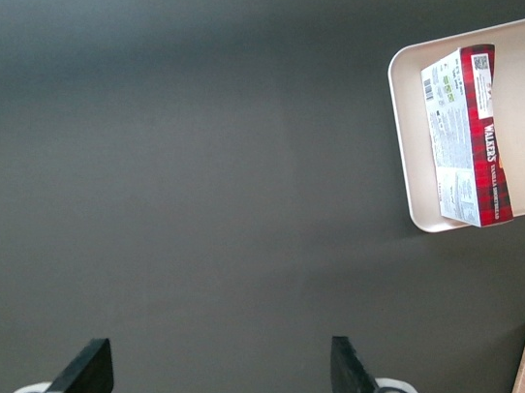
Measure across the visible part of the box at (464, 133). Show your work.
True span: about 20.7 cm
Edges: (456, 51), (475, 226)
Apparent span = sqrt((475 - 456)^2 + (226 - 51)^2) = 176 px
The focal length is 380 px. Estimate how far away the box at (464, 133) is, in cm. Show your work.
Depth = focal length * true span / apparent span = 380 * 20.7 / 176 = 44.7 cm
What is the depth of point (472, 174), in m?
0.446
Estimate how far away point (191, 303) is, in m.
0.582
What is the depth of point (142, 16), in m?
0.531
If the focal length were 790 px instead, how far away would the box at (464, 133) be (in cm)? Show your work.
Depth = focal length * true span / apparent span = 790 * 20.7 / 176 = 92.9 cm
